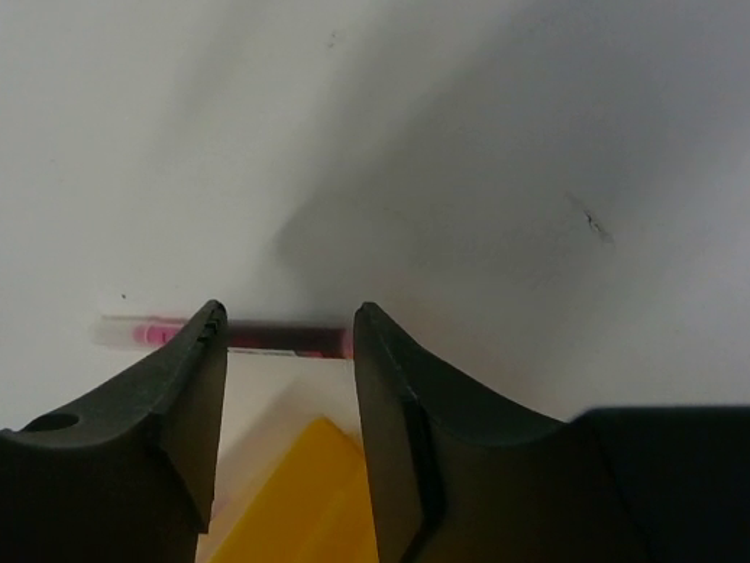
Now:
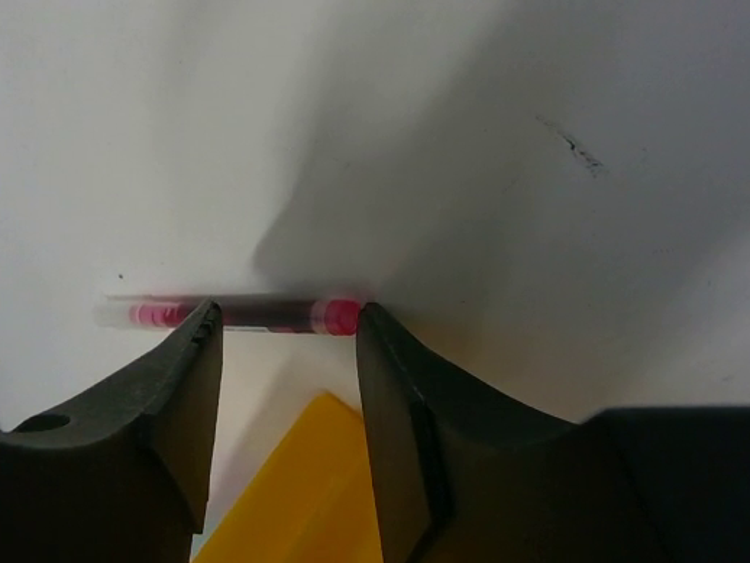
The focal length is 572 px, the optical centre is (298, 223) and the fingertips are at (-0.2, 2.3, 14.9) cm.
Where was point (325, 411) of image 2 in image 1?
[323, 433]
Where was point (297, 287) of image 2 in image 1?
[301, 314]
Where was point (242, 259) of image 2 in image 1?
[251, 287]
